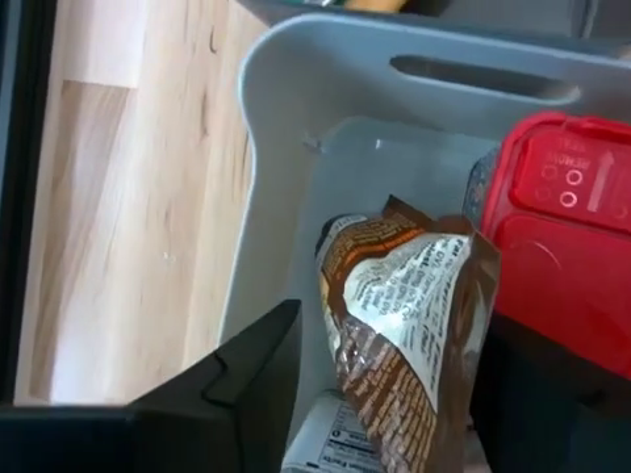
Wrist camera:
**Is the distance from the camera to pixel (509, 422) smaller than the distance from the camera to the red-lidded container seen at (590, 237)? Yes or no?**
Yes

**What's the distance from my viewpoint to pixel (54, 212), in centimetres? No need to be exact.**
23 cm.

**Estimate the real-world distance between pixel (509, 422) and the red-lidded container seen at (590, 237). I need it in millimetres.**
I get 54 mm.

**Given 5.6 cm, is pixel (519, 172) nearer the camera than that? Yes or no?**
No

